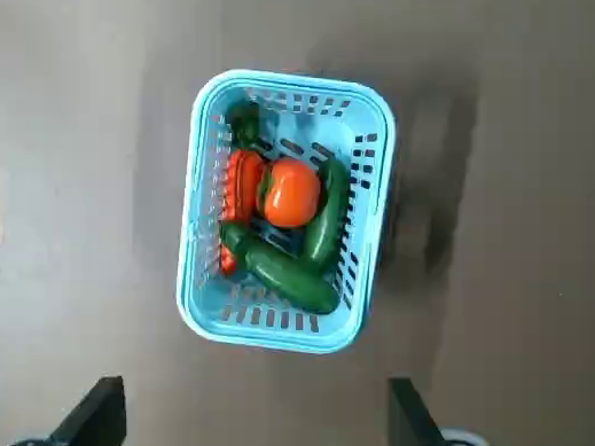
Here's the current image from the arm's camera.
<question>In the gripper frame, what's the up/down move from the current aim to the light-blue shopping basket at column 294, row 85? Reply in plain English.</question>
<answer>Moving 15.8 cm up aligns it.</answer>
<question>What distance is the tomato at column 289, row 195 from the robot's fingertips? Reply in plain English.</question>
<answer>Approximately 36.9 cm.</answer>
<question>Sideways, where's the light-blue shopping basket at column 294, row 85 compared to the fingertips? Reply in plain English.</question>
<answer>Approximately 1.8 cm right.</answer>
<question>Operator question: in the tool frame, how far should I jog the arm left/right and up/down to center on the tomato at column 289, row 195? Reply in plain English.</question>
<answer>Go 1.4 cm right and 4.9 cm up.</answer>
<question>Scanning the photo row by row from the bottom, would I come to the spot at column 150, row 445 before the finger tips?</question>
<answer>Yes.</answer>
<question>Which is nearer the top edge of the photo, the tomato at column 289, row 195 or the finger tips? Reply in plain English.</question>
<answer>The tomato at column 289, row 195 is nearer the top of the photo than the finger tips.</answer>
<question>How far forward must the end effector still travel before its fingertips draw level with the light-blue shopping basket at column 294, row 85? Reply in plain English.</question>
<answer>Approximately 29.3 cm.</answer>
